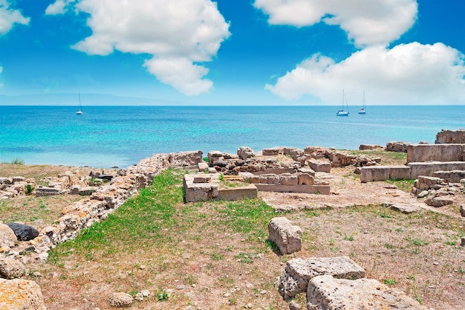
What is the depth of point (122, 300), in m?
5.562
